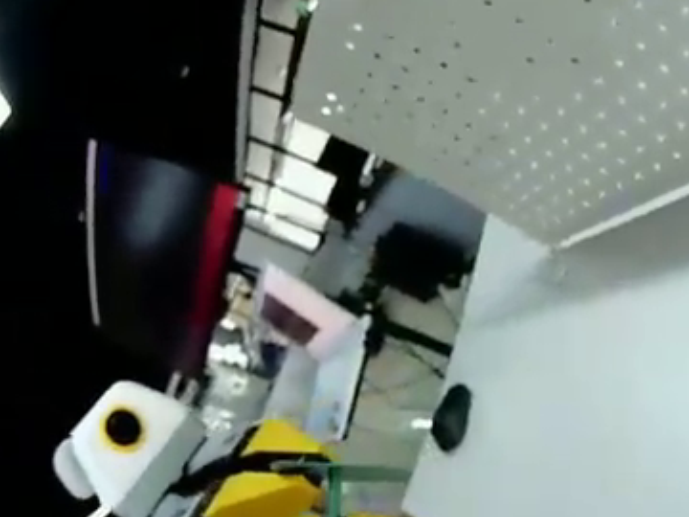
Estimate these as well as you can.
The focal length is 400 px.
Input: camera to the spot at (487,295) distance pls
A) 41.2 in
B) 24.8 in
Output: B
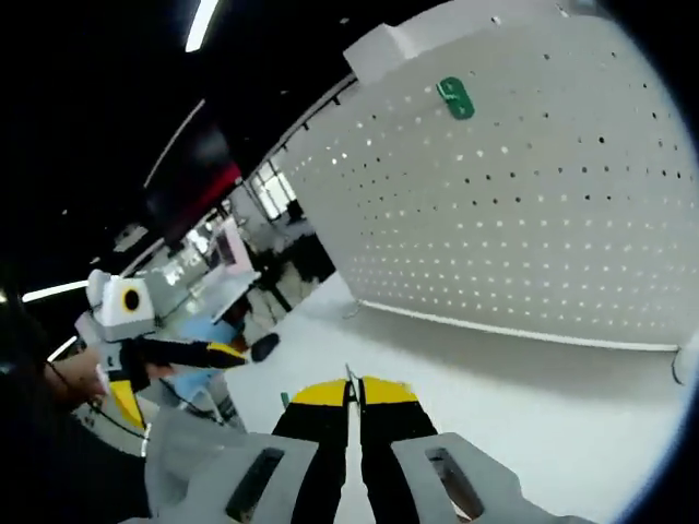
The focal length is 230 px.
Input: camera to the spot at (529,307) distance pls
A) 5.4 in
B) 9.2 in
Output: B
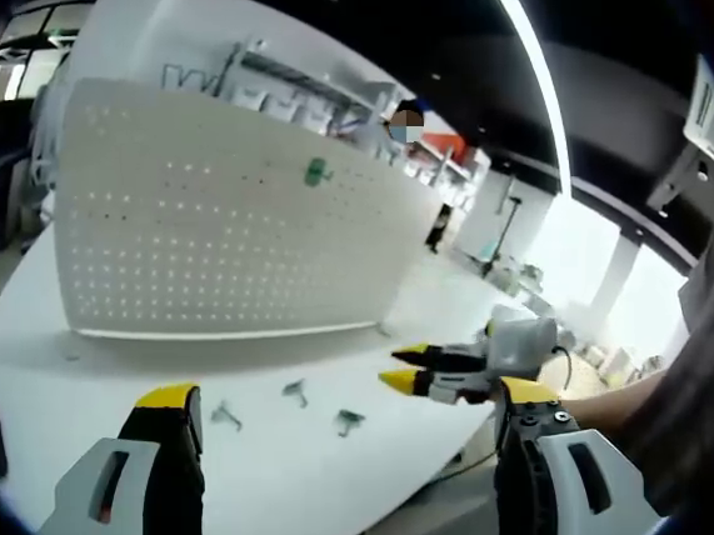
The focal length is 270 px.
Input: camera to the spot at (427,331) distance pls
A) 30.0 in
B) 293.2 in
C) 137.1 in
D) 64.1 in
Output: A
